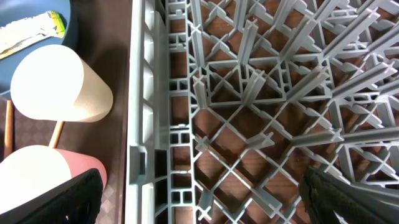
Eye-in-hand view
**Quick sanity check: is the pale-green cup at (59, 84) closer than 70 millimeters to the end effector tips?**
No.

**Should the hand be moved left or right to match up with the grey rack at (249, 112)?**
Right.

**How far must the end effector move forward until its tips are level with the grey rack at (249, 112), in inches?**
~6.3 inches.

